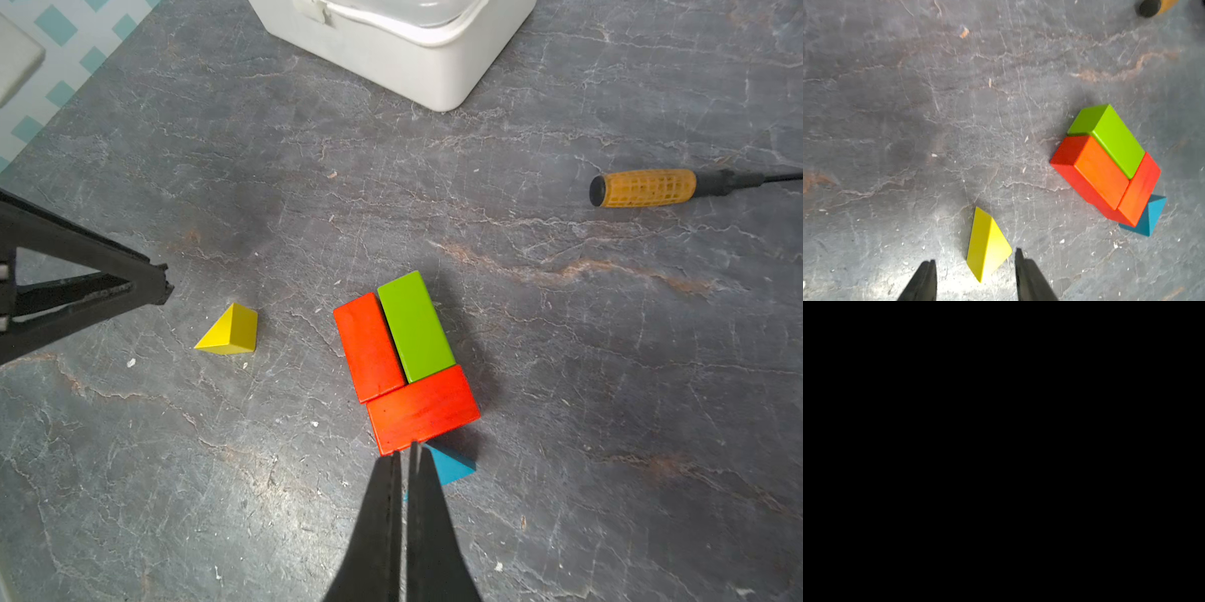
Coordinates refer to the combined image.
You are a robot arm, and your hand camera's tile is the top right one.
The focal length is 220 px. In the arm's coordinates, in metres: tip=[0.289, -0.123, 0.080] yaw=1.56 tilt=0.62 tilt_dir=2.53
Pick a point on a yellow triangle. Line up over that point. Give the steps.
Yellow triangle: at (987, 246)
Going straight down, the gripper lands at: (939, 230)
Gap right in the image ≈ 0.028 m
Gap up in the image ≈ -0.007 m
Image right, in the arm's axes = (cos(yaw), sin(yaw)) = (cos(1.56), sin(1.56)) = (0.011, 1.000)
Image up, in the arm's axes = (-sin(yaw), cos(yaw)) = (-1.000, 0.011)
Move = gap right * image right + gap up * image up = 0.028 * (0.011, 1.000) + (-0.007) * (-1.000, 0.011) = (0.007, 0.028) m
Goal = tip + move = (0.289, -0.123) + (0.007, 0.028) = (0.296, -0.095) m
Distance to move = sqrt(0.007^2 + 0.028^2) = 0.029 m
Lined up before the move (within 0.02 m)? 0.029 >= 0.02, so no
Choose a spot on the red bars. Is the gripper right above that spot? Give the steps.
Red bars: at (1098, 179)
Going straight down, the gripper lands at: (939, 230)
Gap right in the image ≈ 0.123 m
Gap up in the image ≈ 0.032 m
Image right, in the arm's axes = (cos(yaw), sin(yaw)) = (cos(1.56), sin(1.56)) = (0.011, 1.000)
Image up, in the arm's axes = (-sin(yaw), cos(yaw)) = (-1.000, 0.011)
Move = gap right * image right + gap up * image up = 0.123 * (0.011, 1.000) + 0.032 * (-1.000, 0.011) = (-0.031, 0.123) m
Goal = tip + move = (0.289, -0.123) + (-0.031, 0.123) = (0.258, 0.000) m
Distance to move = sqrt((-0.031)^2 + 0.123^2) = 0.127 m
Lined up (within 0.02 m)? 0.127 >= 0.02, so no
